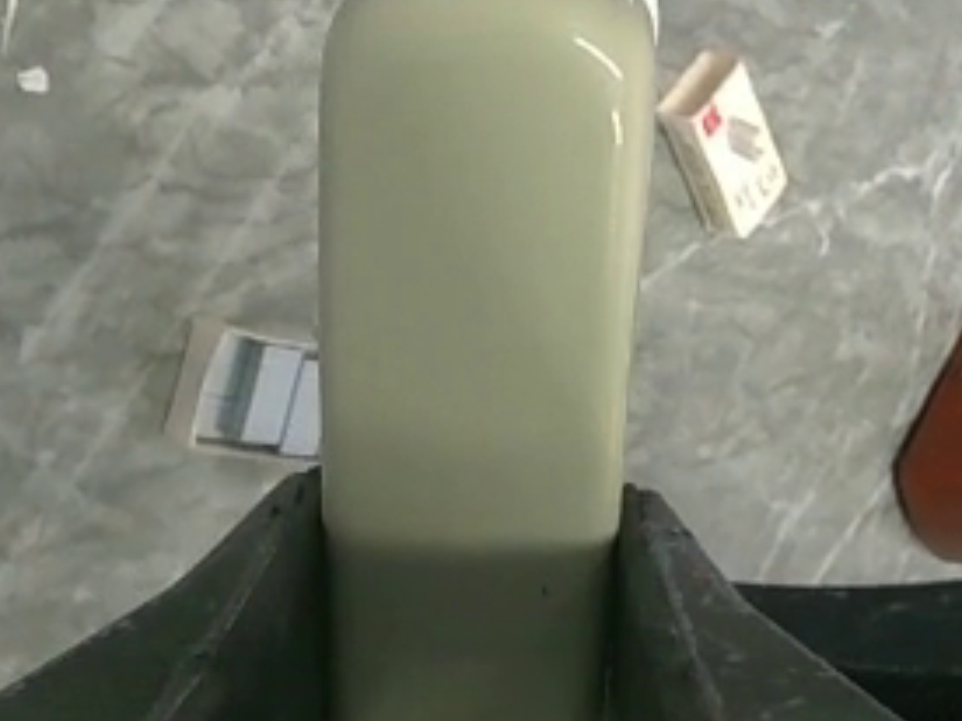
Tip to tip, the box at (718, 127) measures about 2.3 inches.
The distance from the camera to the box at (718, 127) is 17.2 inches.
